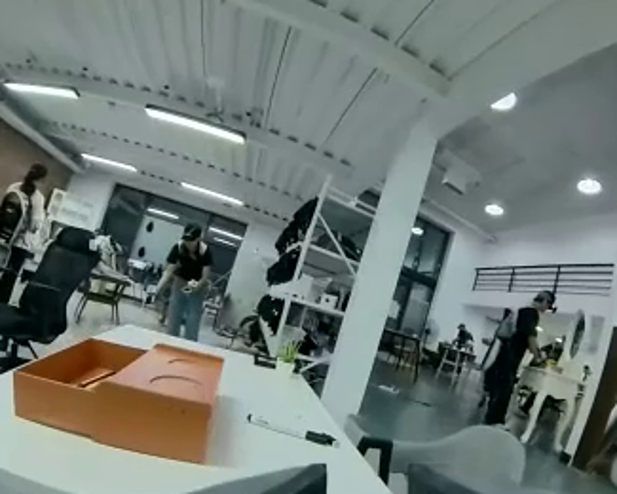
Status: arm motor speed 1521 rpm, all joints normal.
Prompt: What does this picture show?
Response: It shows a spacious indoor workspace with an orange box on a white table up front and several people in the background.

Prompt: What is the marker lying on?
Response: The white table

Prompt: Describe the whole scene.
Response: A white table in the foreground holds an open orange box, a marker and a small green plant in a pot. Behind it is a large, bright room with a white pillar, shelves, chairs and several people standing or working. Long lights hang from the ceiling on the left, and round lights are on the right.

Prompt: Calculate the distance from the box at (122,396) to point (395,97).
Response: 9 feet.

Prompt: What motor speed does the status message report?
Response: The reported arm motor speed is 1521 rpm.

